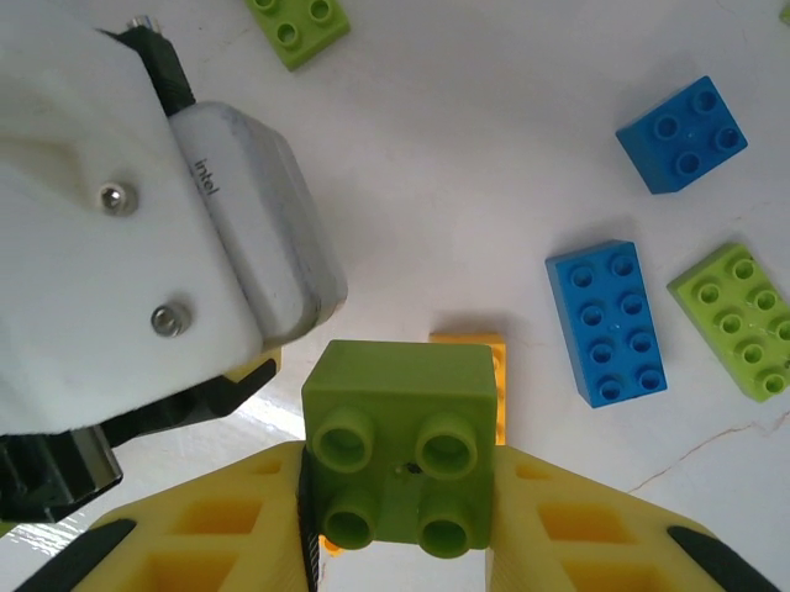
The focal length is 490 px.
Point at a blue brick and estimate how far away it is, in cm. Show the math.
Pixel: (689, 135)
Edges: (662, 105), (704, 173)
Apparent size = sqrt((704 - 662)^2 + (173 - 105)^2) = 80 px
Actual size ≈ 3.1 cm
Distance = focal length * actual size / apparent size = 490 * 3.1 / 80 = 19.0 cm
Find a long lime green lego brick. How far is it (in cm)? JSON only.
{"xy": [300, 27], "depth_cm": 19.3}
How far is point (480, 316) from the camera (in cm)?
21.7
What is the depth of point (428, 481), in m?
0.079
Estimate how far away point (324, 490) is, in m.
0.082
